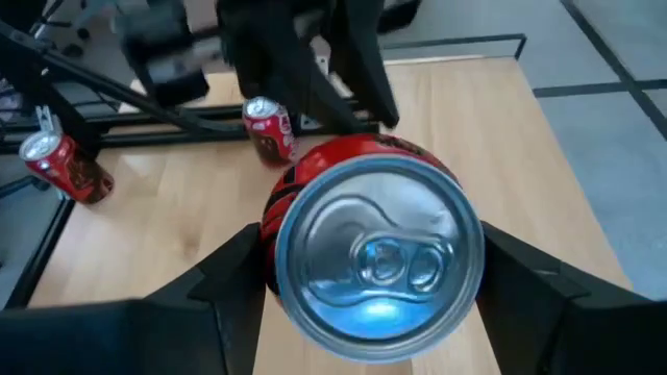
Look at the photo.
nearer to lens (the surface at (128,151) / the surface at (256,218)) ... The surface at (256,218).
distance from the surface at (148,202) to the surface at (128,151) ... 14.4 centimeters.
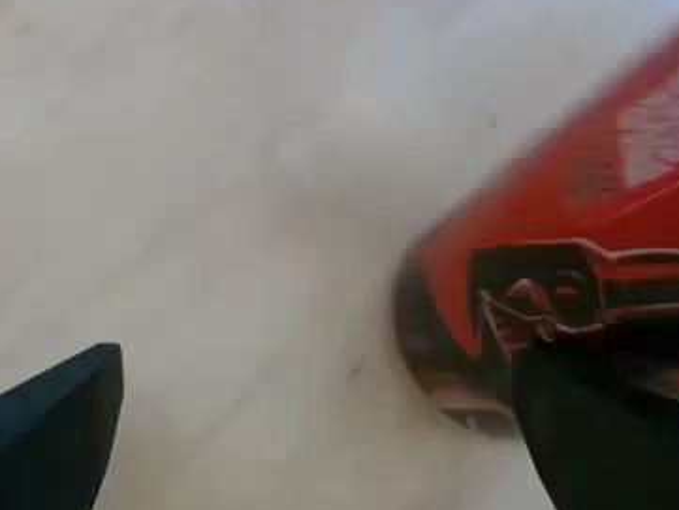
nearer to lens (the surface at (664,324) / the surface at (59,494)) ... The surface at (59,494).
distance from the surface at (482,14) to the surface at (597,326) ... 14.8 centimeters.
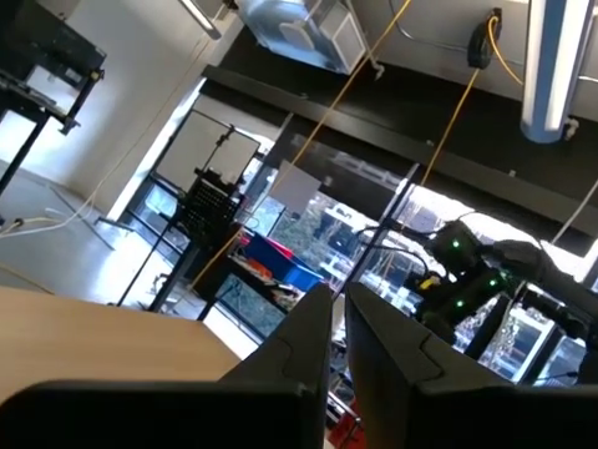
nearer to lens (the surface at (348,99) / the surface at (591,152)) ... The surface at (591,152).
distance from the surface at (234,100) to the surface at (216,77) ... 38.5 centimeters.
